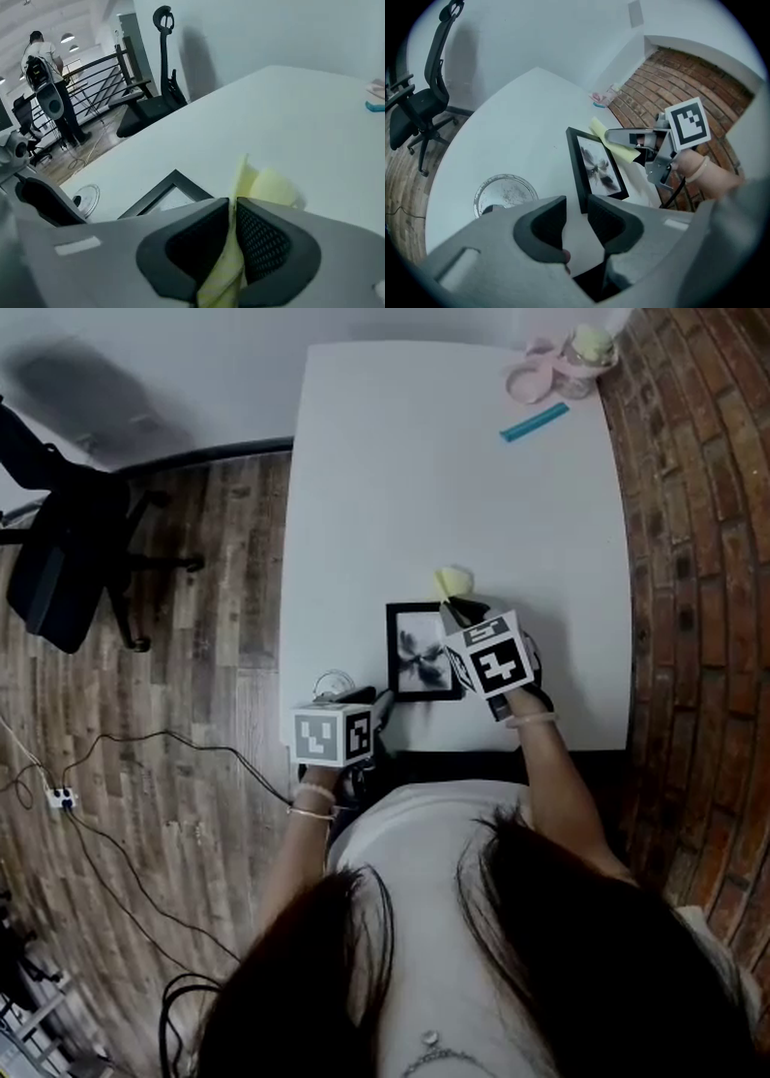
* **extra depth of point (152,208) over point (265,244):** 9 centimetres.
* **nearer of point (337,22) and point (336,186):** Point (336,186).
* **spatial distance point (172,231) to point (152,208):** 10 centimetres.
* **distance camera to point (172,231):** 7 centimetres.
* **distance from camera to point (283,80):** 32 centimetres.
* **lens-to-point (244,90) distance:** 33 centimetres.
